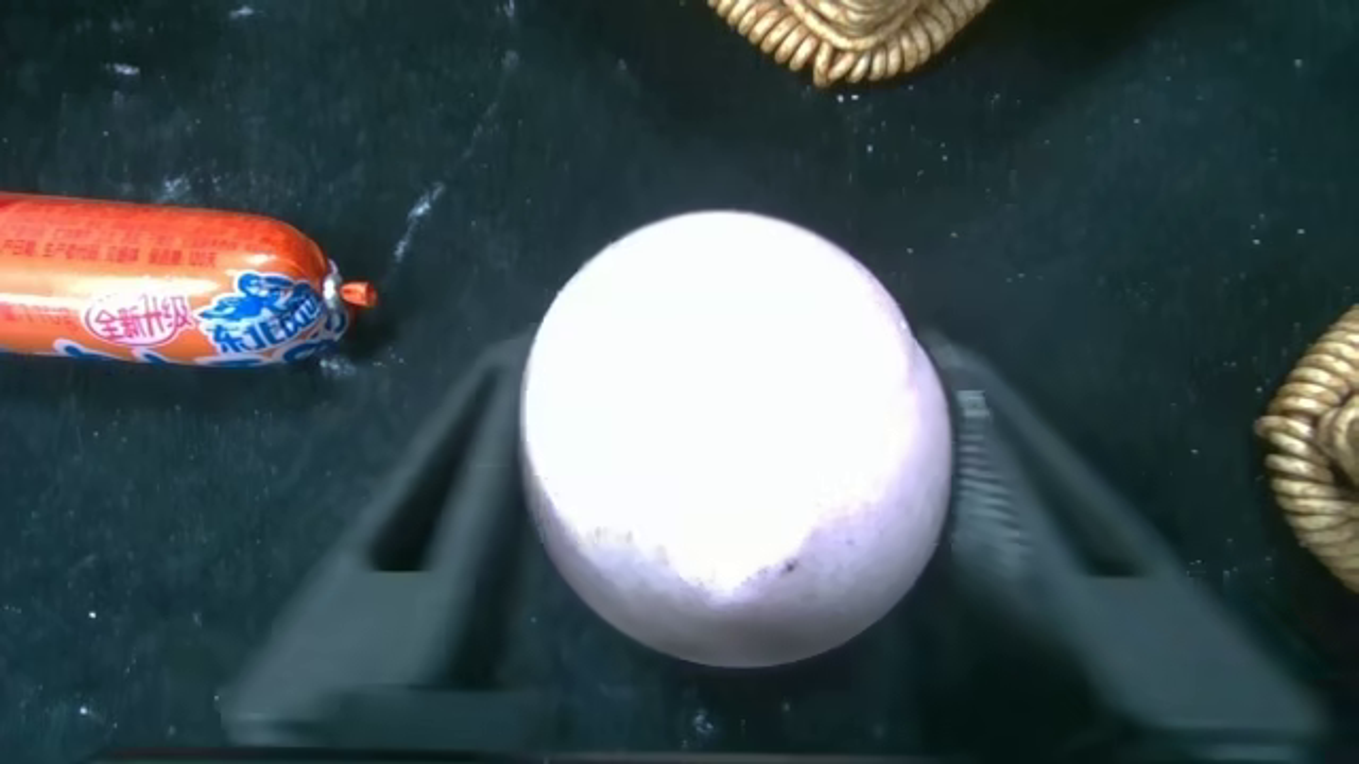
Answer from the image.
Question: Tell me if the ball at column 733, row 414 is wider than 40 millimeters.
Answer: yep

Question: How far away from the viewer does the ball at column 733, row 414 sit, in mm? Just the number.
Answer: 81

